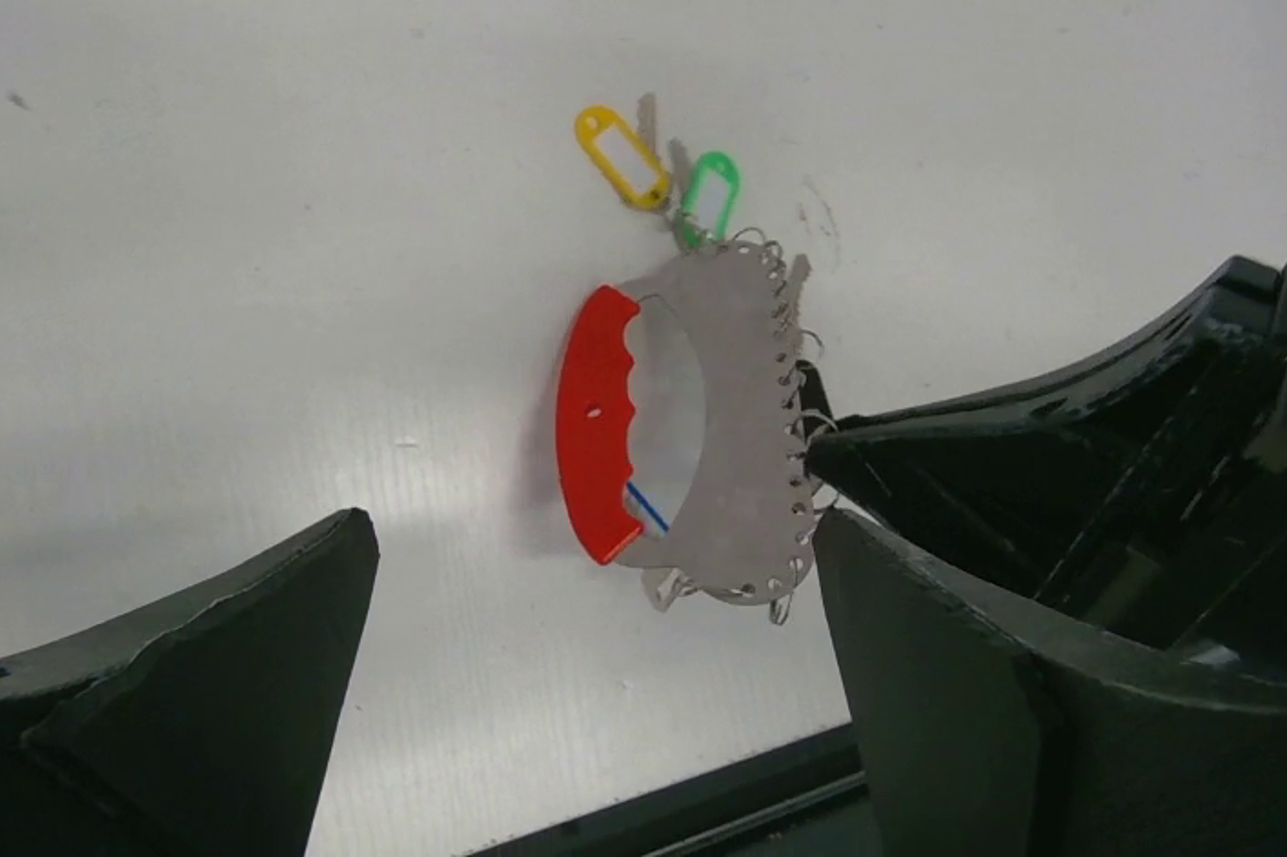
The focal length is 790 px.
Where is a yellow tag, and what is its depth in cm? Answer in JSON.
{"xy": [616, 148], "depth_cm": 33.1}
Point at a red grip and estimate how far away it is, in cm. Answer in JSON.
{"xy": [594, 410], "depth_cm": 29.1}
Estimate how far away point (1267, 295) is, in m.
0.168
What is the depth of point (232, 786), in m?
0.092
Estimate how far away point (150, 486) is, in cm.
25.2
